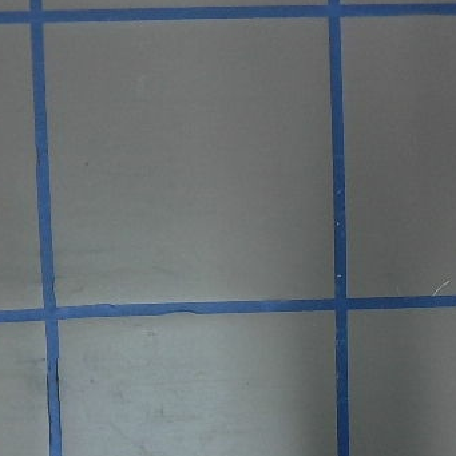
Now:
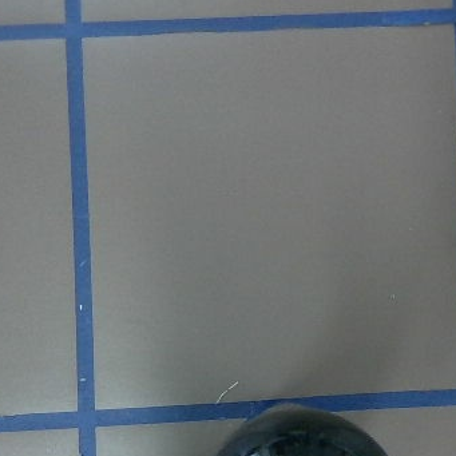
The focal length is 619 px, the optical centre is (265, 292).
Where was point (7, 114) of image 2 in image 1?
[284, 76]
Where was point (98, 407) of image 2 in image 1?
[349, 296]
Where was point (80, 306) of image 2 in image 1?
[337, 223]
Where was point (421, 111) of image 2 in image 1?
out of view
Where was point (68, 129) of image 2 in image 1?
[330, 89]
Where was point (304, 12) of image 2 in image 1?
out of view
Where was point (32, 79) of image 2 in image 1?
[303, 49]
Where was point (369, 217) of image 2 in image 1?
out of view
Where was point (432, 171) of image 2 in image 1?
out of view
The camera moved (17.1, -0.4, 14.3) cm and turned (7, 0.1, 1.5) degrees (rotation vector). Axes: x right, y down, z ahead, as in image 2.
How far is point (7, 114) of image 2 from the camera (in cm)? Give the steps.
Match in image 1: (284, 76)
Lens distortion: small
With the camera's turn undone = (284, 76) rotated by (-7, -0.1, -1.5) degrees = (278, 157)
Disparity in x = 278 − 7 = 271 px
Pixels from centre = 278 − 265 = 13 px
Depth = (focal length × move right − pixels from centre × move ahead) ÷ disparity = (619 × 17.1 − 13 × 14.3) ÷ 271 = (10584.9 − 185.9) ÷ 271 = 10399 ÷ 271 = 38.4 cm
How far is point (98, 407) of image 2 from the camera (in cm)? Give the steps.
Match in image 1: (349, 296)
Lens distortion: small
With the camera's turn undone = (349, 296) rotated by (-7, -0.1, -1.5) degrees = (350, 370)
Disparity in x = 350 − 98 = 252 px
Pixels from centre = 350 − 265 = 85 px
Depth = (focal length × move right − pixels from centre × move ahead) ÷ disparity = (619 × 17.1 − 85 × 14.3) ÷ 252 = (10584.9 − 1215.5) ÷ 252 = 9369.4 ÷ 252 = 37.2 cm
